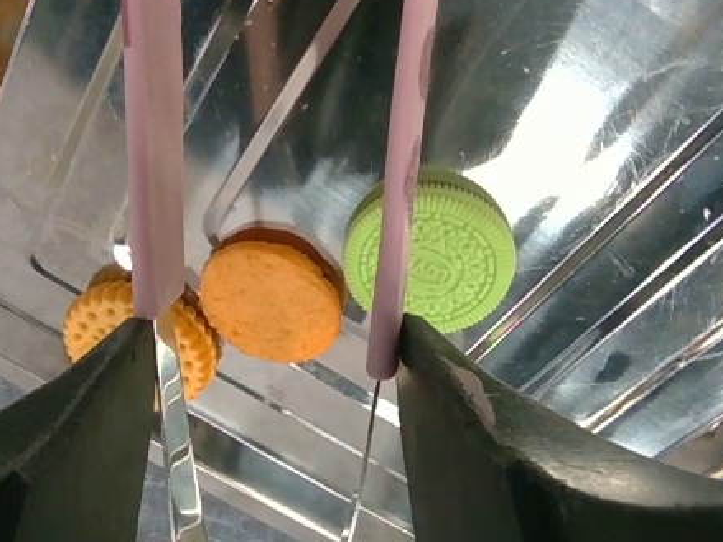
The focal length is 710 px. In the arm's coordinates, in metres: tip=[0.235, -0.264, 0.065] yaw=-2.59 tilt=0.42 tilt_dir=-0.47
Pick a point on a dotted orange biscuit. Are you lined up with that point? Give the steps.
Dotted orange biscuit: at (101, 307)
Where the gripper would land: (321, 214)
Error right in the picture: about -0.063 m
Error up in the picture: about -0.030 m
Picture right, in the arm's axes = (cos(yaw), sin(yaw)) = (cos(-2.59), sin(-2.59)) = (-0.852, -0.524)
Picture up, in the arm's axes = (-sin(yaw), cos(yaw)) = (0.524, -0.852)
Move = error right * picture right + error up * picture up = -0.063 * (-0.852, -0.524) + (-0.030) * (0.524, -0.852) = (0.038, 0.059) m
Target = tip + move = (0.235, -0.264) + (0.038, 0.059) = (0.273, -0.205) m
Distance to move = sqrt(0.038^2 + 0.059^2) = 0.070 m
Lined up (within 0.02 m)? 0.070 >= 0.02, so no
